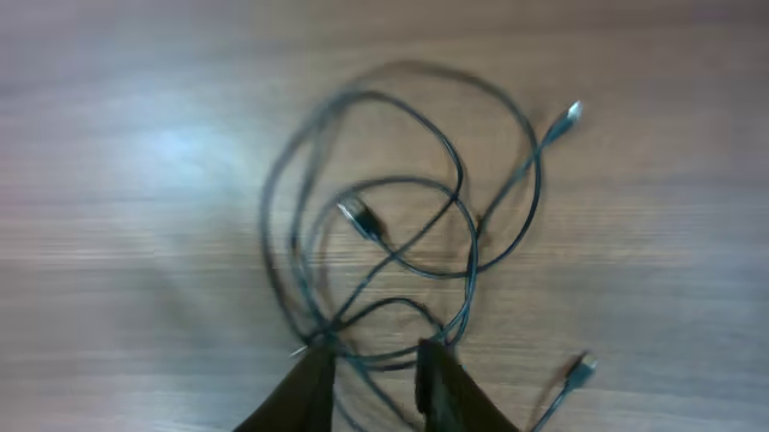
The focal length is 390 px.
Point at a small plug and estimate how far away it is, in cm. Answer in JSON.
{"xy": [353, 208], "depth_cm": 27.5}
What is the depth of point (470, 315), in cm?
26.5
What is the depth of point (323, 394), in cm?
7.8
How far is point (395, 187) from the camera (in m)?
0.271
